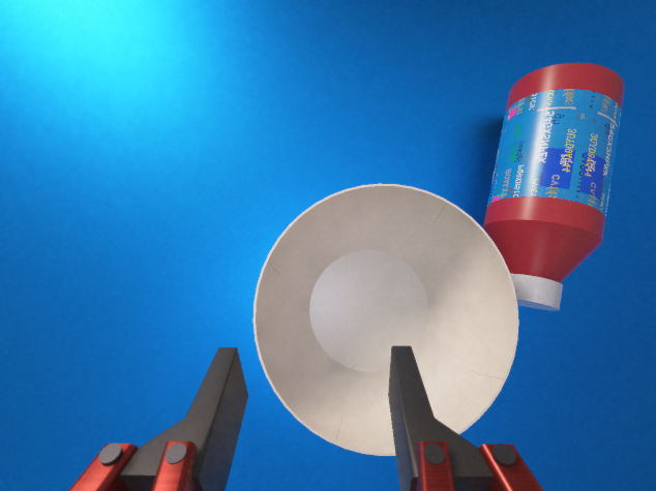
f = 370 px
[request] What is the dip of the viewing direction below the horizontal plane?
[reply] 81°
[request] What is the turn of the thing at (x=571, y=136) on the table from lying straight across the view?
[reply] 76°
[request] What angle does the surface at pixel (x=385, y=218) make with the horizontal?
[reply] 62°
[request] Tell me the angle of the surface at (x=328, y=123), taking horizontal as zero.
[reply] 0°
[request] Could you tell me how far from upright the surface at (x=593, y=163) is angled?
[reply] 81°
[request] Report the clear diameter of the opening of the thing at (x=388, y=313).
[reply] 12cm
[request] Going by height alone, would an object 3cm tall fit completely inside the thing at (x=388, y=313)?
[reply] yes
